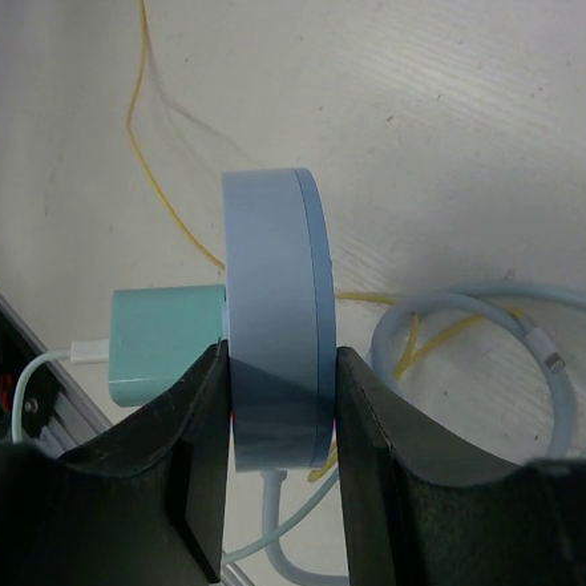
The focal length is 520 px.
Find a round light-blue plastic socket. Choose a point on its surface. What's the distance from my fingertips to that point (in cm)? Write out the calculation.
Where the fingertips would meet: at (284, 358), depth: about 14.9 cm
Round light-blue plastic socket: at (281, 300), depth: about 12.9 cm
Ahead = object depth - fingertip depth = 12.9 - 14.9 = -2.0 cm
Right of the fingertips: about -0.1 cm
Down from the fingertips: about -1.7 cm
Distance = sqrt(ahead^2 + right^2 + down^2) = sqrt((-2.0)^2 + (-0.1)^2 + (-1.7)^2) = 2.6 cm
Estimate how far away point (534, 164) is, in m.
0.235
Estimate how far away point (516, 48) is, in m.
0.235
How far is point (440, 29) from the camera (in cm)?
25.4
